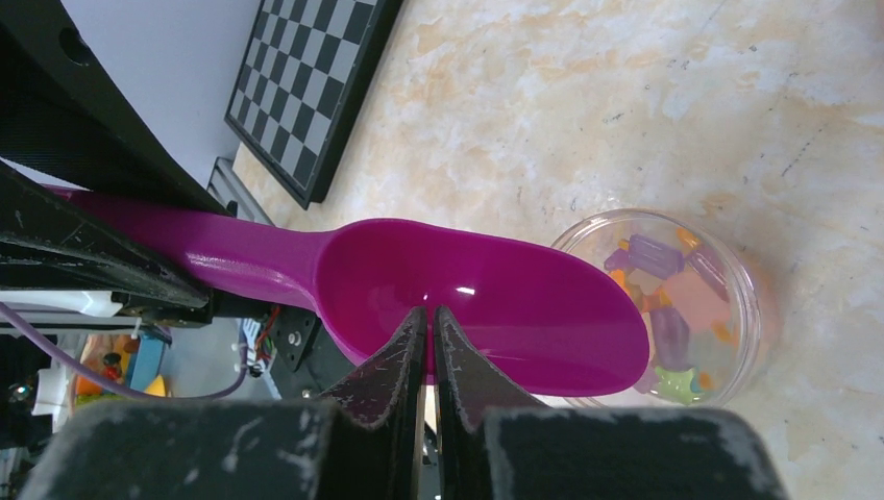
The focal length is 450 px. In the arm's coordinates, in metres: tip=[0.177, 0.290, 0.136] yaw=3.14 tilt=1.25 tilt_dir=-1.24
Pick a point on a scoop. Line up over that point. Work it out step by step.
Scoop: at (547, 315)
Going straight down, the gripper lands at: (489, 322)
Error right in the picture ~ 0.017 m
Error up in the picture ~ 0.002 m
Picture right, in the arm's axes = (cos(yaw), sin(yaw)) = (cos(3.14), sin(3.14)) = (-1.000, 0.002)
Picture up, in the arm's axes = (-sin(yaw), cos(yaw)) = (-0.002, -1.000)
Move = error right * picture right + error up * picture up = 0.017 * (-1.000, 0.002) + 0.002 * (-0.002, -1.000) = (-0.017, -0.002) m
New position = tip + move = (0.177, 0.290) + (-0.017, -0.002) = (0.160, 0.288) m
Length of the move = sqrt((-0.017)**2 + (-0.002)**2) = 0.017 m
Lined up before the move (within 0.02 m)? 0.017 < 0.02, so yes
